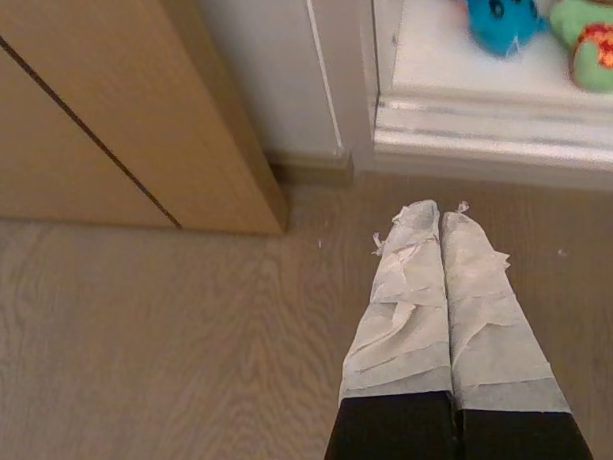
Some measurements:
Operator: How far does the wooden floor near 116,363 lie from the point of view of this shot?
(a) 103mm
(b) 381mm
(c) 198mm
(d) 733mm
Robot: d
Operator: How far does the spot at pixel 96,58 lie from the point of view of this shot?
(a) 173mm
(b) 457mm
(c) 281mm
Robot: b
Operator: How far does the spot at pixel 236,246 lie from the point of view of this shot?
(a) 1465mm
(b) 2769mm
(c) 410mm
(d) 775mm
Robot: d
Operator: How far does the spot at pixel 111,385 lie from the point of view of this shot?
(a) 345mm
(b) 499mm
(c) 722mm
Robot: c
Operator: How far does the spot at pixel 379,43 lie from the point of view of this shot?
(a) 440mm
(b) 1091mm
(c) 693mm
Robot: c
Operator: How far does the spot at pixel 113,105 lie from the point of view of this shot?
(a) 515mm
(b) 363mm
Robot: a
